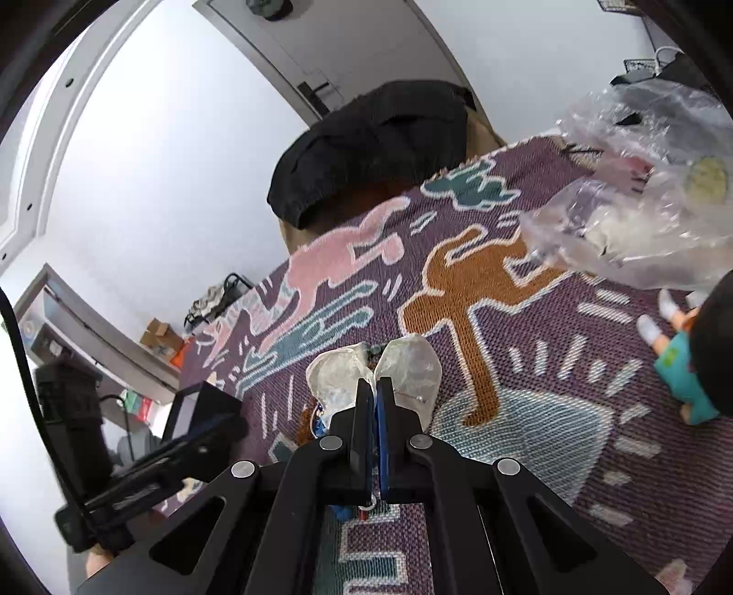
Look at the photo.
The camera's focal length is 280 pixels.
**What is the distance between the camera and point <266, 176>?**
56.2 inches

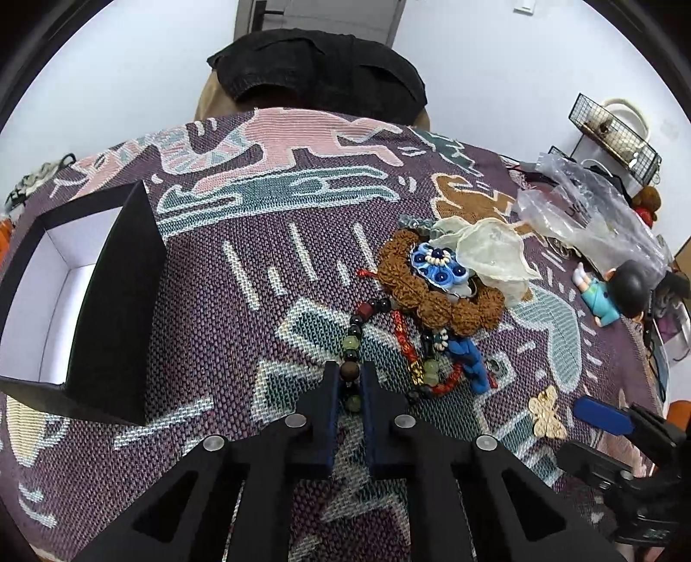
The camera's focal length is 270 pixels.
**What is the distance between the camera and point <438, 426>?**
4.8 inches

